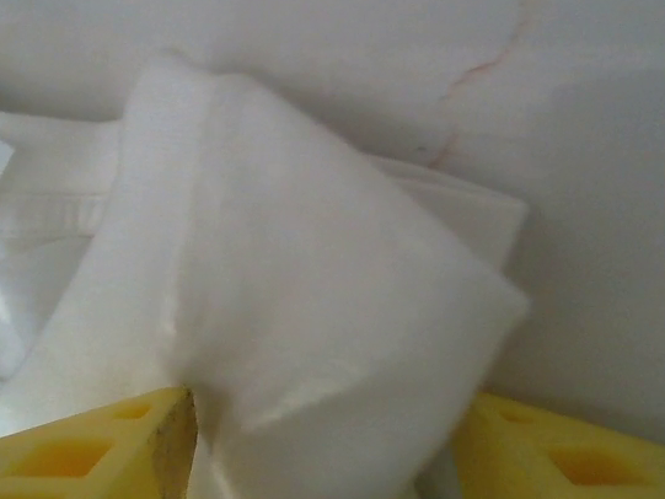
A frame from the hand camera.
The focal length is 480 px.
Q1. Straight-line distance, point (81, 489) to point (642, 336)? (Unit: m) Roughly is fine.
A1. Around 0.08 m.

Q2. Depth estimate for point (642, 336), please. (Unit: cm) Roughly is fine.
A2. 8 cm or so.

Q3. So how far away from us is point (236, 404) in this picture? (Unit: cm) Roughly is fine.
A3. Looks like 9 cm.

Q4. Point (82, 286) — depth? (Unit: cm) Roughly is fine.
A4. Roughly 11 cm from the viewpoint.

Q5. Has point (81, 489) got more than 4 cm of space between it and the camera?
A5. Yes.

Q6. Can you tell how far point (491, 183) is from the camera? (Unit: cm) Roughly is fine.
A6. About 8 cm from the camera.

